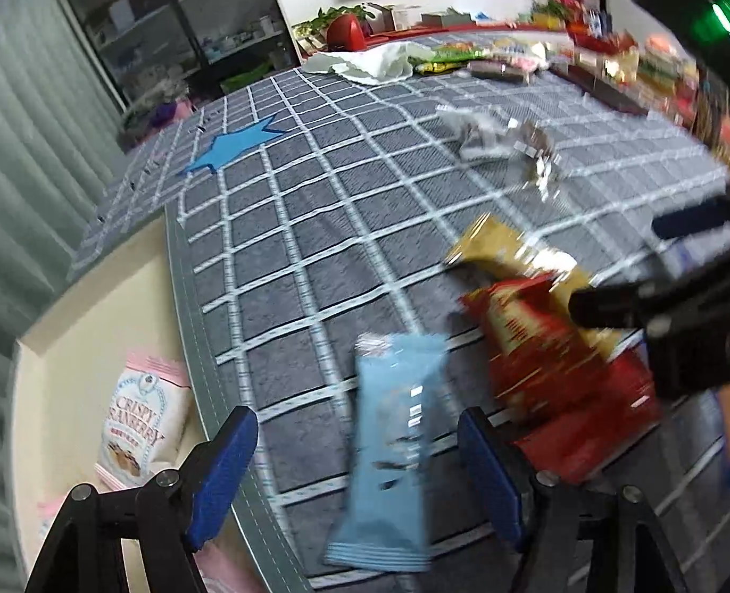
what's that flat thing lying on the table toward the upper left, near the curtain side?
it's a blue star-shaped cutout or sticker.

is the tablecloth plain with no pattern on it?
no, it has a grid of pale lines.

What margin of depth does the gold packet at pixel (519, 257) have over the light blue snack bar at pixel (393, 443)?
My estimate is 2.9 centimeters.

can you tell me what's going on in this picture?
a gripper is held over a dark checked tablecloth with wrapped snacks on it, next to an open box holding more packets, and there's clutter at the far end of the table.

